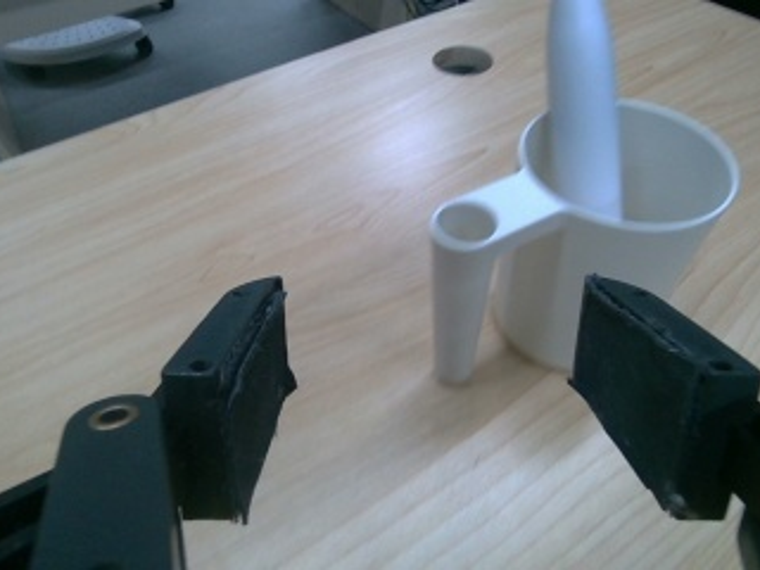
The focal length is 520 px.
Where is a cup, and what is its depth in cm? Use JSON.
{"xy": [511, 222], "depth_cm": 16.9}
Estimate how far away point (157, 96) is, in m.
1.472
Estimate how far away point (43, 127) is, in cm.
139.6
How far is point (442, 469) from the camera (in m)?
0.211
